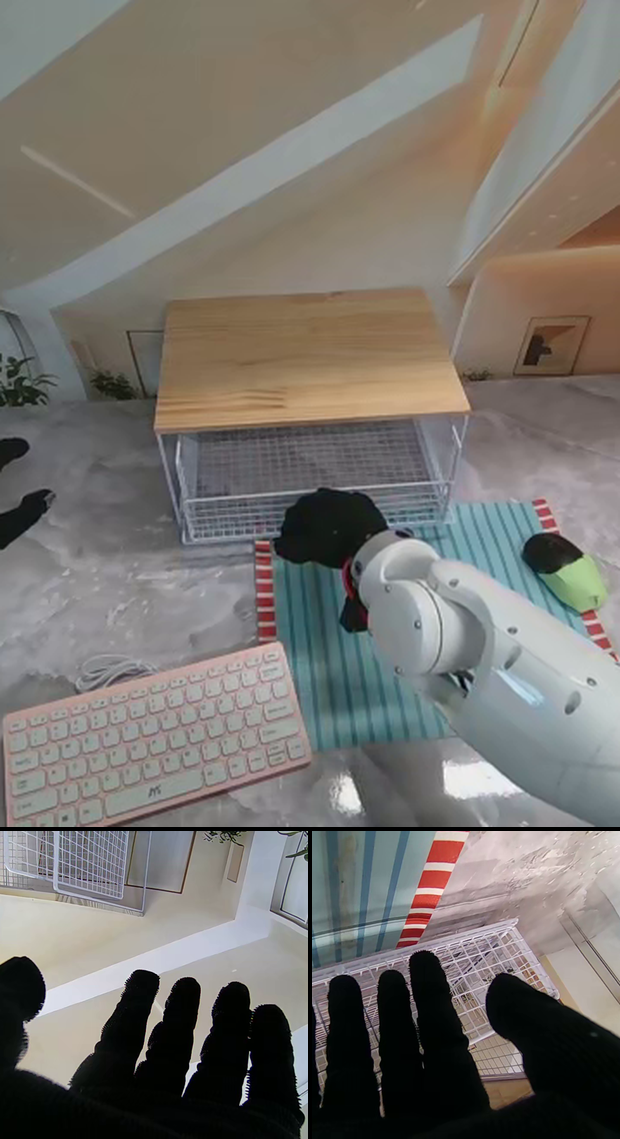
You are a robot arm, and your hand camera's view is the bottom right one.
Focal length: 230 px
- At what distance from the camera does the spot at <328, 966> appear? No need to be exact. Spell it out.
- one hundred seventy-nine millimetres
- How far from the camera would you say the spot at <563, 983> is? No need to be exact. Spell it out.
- seven hundred eighty-six millimetres
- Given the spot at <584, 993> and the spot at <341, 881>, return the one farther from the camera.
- the spot at <584, 993>
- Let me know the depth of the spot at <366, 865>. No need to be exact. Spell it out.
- one hundred eighteen millimetres
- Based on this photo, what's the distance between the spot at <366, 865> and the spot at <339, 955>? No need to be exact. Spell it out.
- eighty-five millimetres
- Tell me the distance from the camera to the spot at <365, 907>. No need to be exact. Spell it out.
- one hundred forty-five millimetres
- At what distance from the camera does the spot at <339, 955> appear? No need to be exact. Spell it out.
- one hundred seventy-four millimetres
